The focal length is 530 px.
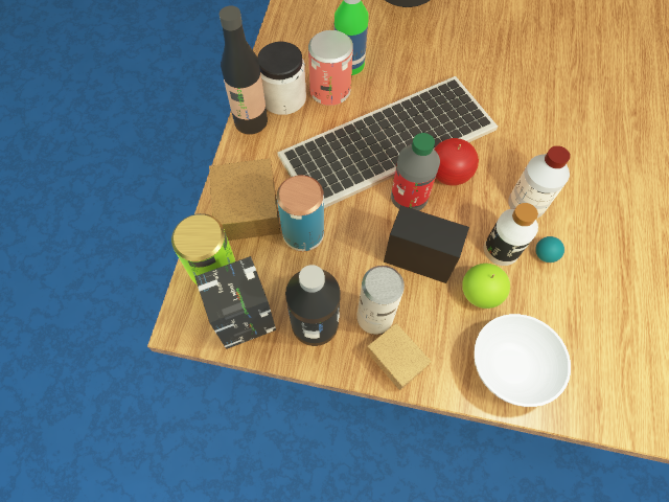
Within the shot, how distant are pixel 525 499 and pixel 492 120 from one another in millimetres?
1092

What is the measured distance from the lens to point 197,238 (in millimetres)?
720

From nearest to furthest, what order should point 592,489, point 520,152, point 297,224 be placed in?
1. point 297,224
2. point 520,152
3. point 592,489

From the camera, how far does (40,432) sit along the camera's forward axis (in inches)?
60.61

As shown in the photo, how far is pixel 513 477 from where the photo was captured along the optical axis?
1.516 metres

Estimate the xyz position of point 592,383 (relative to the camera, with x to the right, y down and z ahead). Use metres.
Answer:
(0.353, 0.182, 0.755)

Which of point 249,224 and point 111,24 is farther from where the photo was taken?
point 111,24

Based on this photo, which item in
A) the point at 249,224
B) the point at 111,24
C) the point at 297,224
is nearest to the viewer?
the point at 297,224

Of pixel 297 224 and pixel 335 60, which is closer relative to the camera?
pixel 297 224

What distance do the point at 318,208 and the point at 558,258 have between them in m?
0.367

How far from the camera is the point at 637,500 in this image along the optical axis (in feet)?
4.916

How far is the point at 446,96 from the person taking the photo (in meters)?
0.952

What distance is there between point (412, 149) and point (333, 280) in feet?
0.751

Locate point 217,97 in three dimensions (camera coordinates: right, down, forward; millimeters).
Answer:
(-466, -612, 2102)

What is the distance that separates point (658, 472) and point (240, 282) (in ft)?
4.731

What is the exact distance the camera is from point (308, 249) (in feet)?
2.717

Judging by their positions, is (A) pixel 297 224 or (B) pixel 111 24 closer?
(A) pixel 297 224

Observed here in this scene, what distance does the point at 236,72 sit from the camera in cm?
80.4

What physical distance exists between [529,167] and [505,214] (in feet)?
0.287

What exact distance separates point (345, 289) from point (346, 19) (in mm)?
451

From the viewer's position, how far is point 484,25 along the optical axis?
105.2 centimetres

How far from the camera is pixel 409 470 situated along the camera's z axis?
151.8cm

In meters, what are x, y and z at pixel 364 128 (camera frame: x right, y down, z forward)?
(0.051, -0.212, 0.925)
